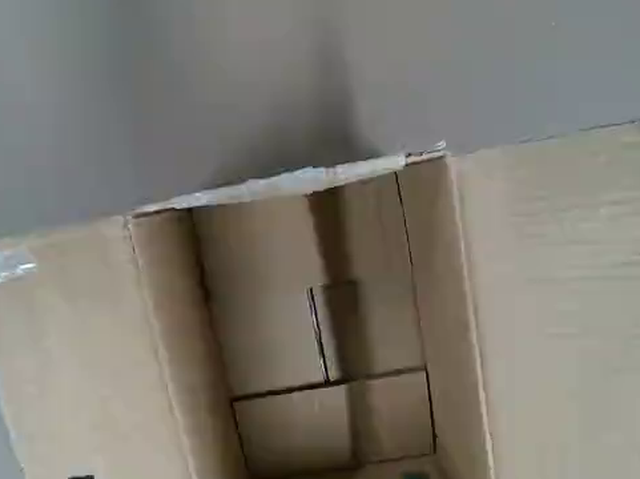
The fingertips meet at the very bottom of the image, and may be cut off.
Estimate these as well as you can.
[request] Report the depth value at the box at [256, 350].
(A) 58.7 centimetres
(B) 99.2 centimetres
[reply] A
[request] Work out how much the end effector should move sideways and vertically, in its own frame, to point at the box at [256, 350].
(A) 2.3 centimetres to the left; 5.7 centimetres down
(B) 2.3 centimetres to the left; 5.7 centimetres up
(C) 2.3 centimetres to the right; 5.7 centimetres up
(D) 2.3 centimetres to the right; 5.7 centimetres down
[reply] A
